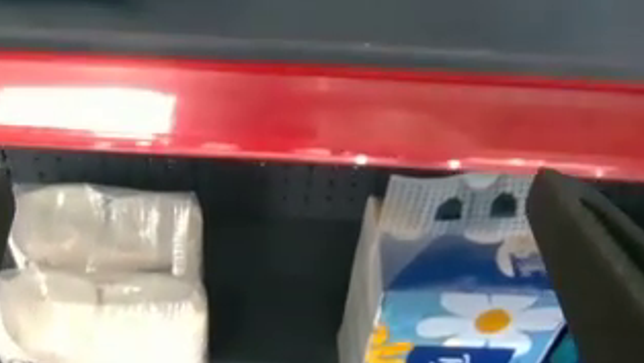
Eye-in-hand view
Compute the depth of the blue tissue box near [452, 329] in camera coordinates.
From the viewpoint of this photo, the blue tissue box near [452, 329] is 468 millimeters away.
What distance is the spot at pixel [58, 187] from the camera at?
The spot at pixel [58, 187] appears at a camera distance of 513 millimeters.
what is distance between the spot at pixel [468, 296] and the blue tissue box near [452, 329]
A string stretched from the spot at pixel [468, 296] to the blue tissue box near [452, 329] would measure 35 millimeters.
